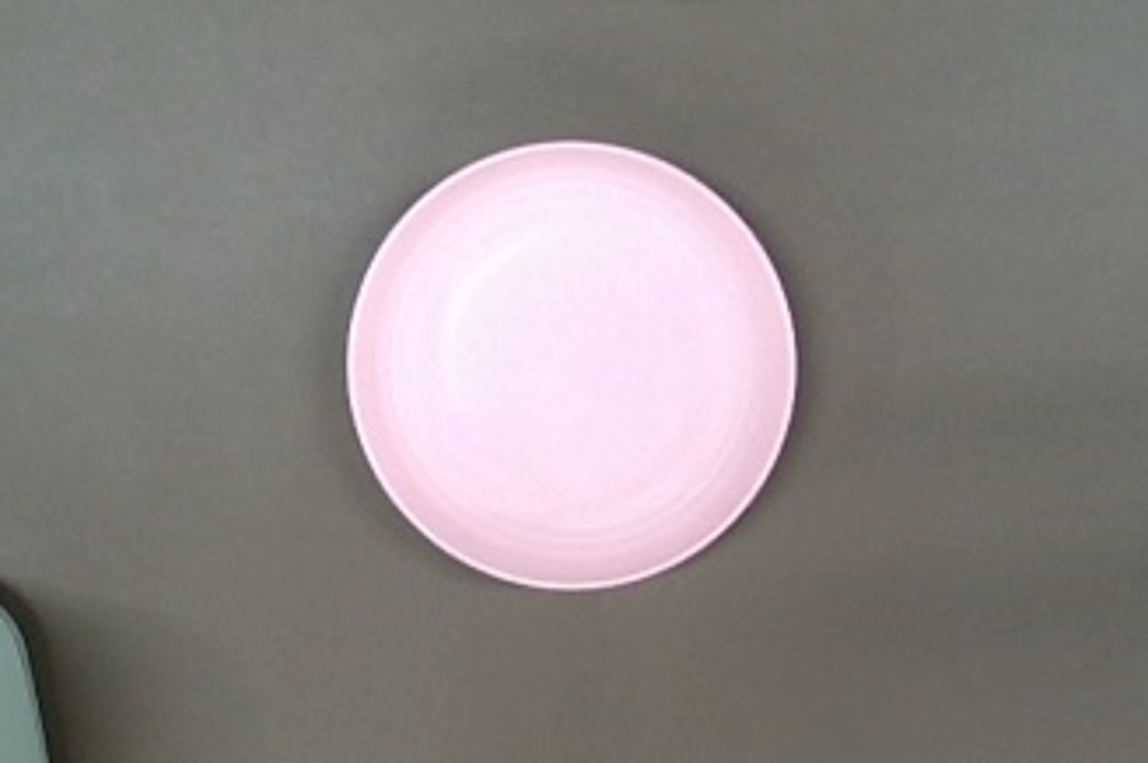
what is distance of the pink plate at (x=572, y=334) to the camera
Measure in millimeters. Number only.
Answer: 621
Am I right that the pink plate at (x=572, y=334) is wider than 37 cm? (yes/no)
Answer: No
